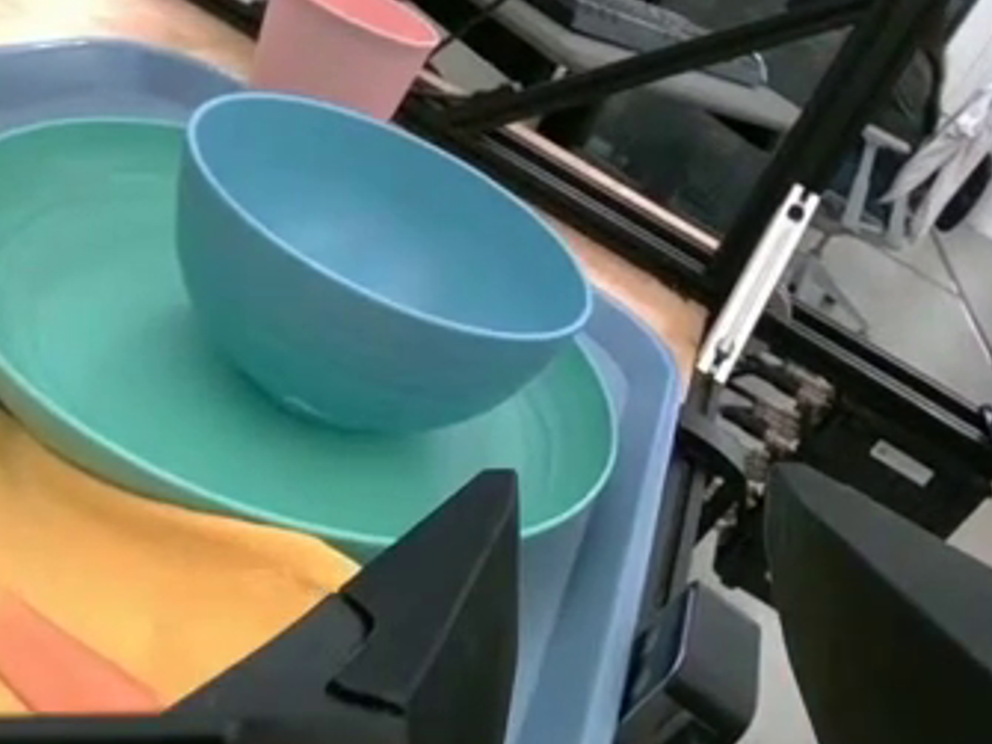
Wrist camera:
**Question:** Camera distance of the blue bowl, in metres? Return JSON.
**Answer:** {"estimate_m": 0.391}

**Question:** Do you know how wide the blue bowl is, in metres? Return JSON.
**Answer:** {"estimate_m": 0.125}

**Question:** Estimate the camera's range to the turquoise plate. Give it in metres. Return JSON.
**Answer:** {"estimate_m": 0.298}

